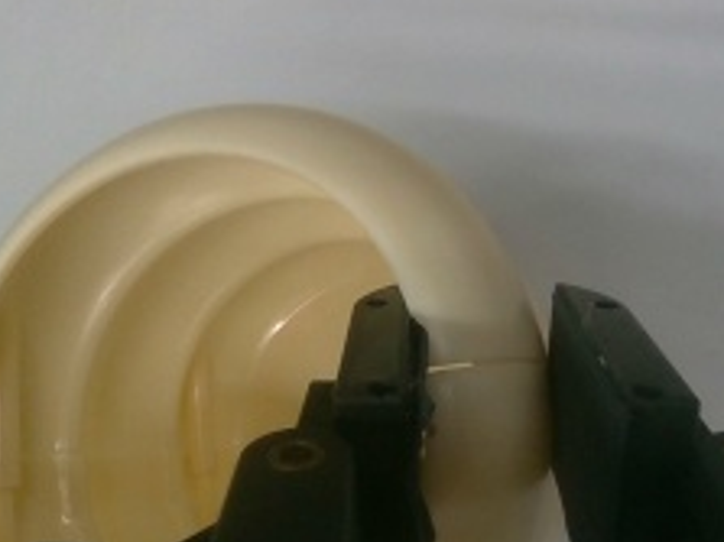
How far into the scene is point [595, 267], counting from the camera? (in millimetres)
198
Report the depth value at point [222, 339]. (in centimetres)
14
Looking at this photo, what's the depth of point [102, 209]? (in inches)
4
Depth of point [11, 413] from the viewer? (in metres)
0.11
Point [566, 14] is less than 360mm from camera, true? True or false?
True
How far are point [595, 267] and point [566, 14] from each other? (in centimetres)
8
